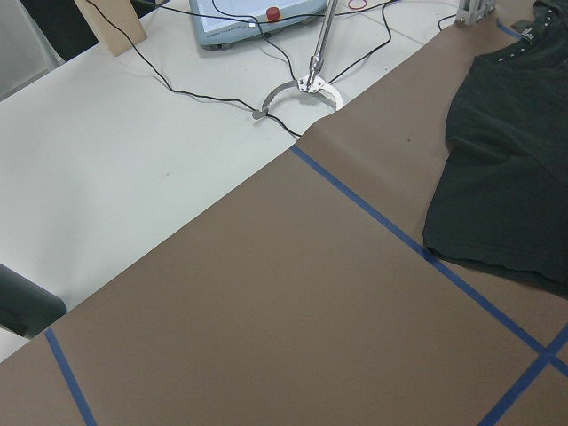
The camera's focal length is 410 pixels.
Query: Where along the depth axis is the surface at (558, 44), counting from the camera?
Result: 622 mm
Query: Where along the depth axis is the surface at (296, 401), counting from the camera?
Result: 427 mm
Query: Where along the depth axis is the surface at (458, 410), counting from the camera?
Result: 399 mm
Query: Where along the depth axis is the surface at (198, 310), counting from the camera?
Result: 496 mm
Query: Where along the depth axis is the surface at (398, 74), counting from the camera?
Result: 648 mm
